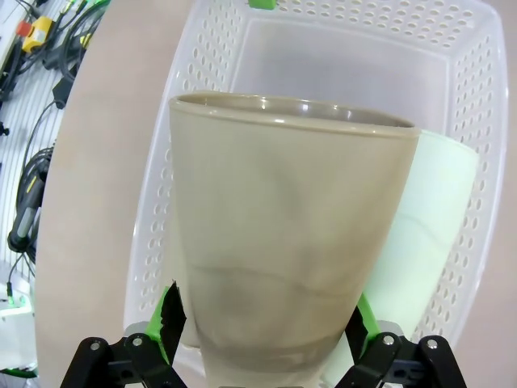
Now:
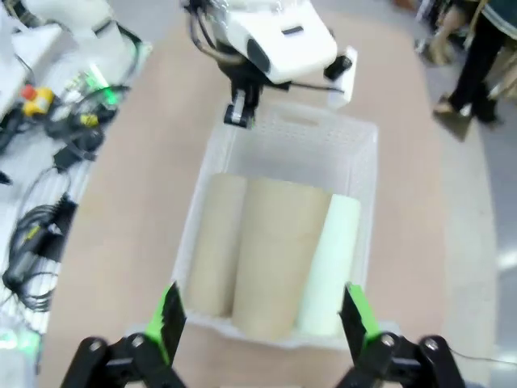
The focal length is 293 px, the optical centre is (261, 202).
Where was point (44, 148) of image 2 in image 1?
[46, 83]
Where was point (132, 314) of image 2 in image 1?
[111, 304]
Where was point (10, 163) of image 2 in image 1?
[16, 107]
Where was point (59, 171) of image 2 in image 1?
[58, 106]
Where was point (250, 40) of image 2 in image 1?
out of view
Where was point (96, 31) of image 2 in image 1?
out of view
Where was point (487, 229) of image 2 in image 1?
out of view
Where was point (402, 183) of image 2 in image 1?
out of view
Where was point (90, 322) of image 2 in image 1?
[70, 307]
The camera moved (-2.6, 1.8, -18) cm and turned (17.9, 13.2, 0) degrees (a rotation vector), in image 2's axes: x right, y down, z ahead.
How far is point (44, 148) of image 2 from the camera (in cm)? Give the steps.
In image 1: (46, 83)
Lens distortion: too large to triangulate
Estimated depth: about 61.3 cm
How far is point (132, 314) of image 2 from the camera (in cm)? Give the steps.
In image 1: (111, 304)
Lens distortion: too large to triangulate
Estimated depth: about 35.4 cm
